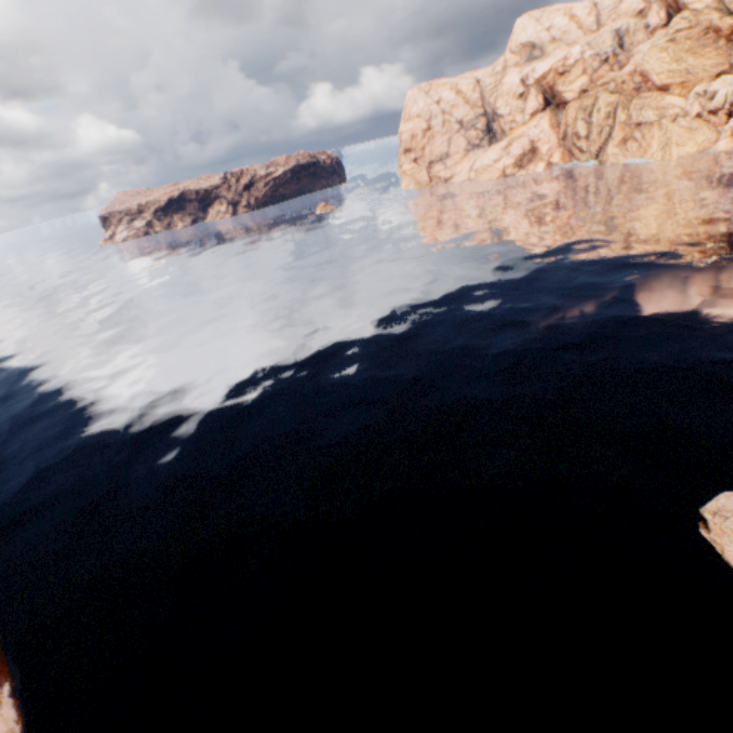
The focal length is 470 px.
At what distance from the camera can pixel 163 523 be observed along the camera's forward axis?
34460 millimetres

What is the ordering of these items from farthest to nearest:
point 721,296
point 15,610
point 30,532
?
point 721,296
point 30,532
point 15,610

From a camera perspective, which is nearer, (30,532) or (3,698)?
(3,698)

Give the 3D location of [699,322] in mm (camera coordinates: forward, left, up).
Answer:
(46751, -30577, 4204)

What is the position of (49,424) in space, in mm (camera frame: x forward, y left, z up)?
(51517, 36453, -6626)

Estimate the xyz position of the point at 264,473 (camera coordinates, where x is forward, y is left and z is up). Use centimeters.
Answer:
(3778, 840, -854)

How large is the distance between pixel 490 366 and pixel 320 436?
57.7 ft

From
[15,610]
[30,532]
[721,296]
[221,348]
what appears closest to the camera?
[15,610]

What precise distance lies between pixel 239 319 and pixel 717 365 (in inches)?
2231

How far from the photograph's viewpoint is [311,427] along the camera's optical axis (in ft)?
139

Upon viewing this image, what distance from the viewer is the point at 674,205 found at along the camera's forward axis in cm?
7991

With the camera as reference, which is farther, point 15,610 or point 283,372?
point 283,372

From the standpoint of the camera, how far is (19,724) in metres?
23.4

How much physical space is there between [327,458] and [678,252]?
53.0 metres

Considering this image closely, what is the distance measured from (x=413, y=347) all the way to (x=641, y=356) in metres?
20.8

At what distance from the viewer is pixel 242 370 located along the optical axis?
54.7 m

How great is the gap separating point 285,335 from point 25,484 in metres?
32.5

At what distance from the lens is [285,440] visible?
135ft

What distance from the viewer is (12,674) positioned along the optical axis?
2578 centimetres

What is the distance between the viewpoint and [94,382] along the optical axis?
2343 inches

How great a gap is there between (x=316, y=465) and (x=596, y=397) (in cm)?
2279

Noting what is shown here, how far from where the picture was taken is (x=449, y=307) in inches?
2372

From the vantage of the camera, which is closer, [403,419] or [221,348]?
[403,419]
